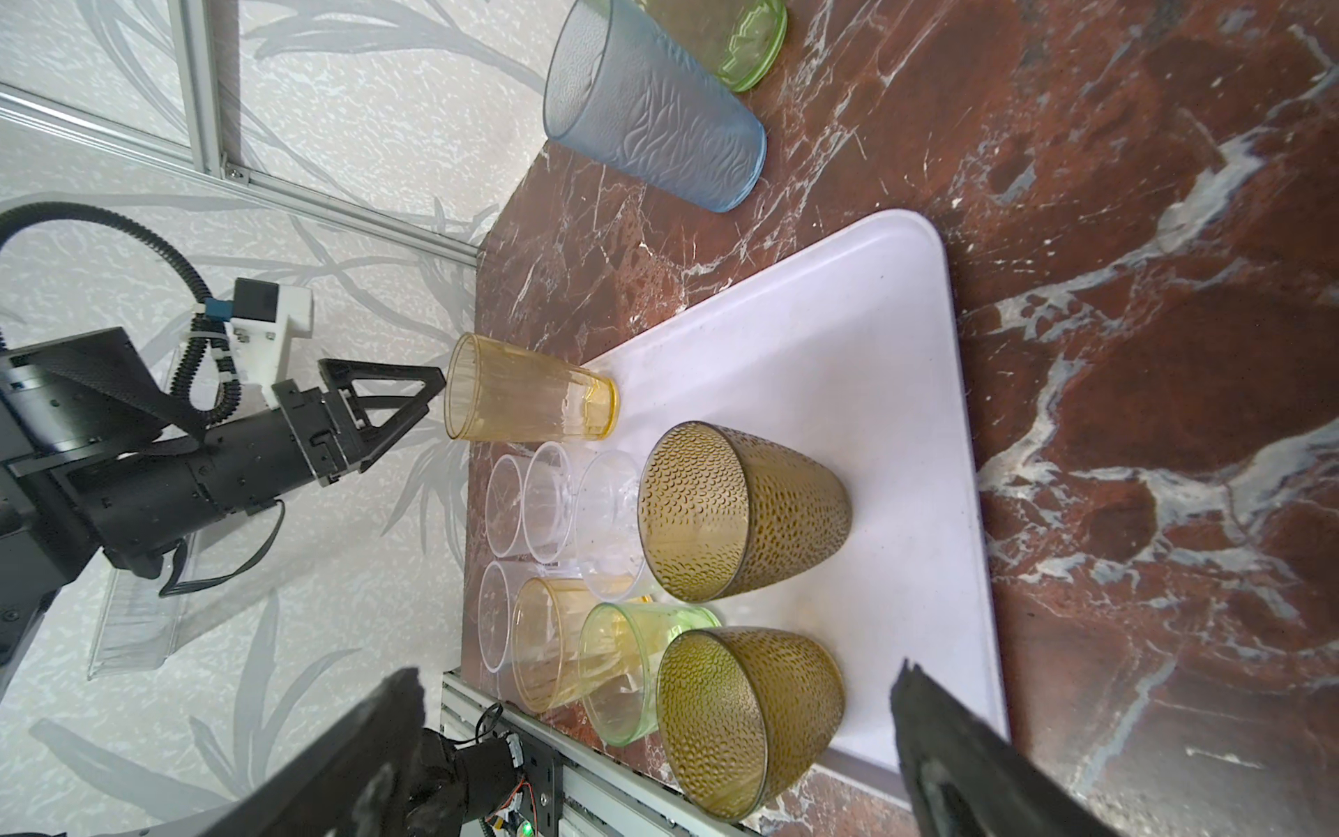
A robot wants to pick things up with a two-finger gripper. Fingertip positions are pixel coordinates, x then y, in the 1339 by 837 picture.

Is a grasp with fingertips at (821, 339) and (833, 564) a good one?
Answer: No

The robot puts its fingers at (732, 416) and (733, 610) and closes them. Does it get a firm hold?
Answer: Yes

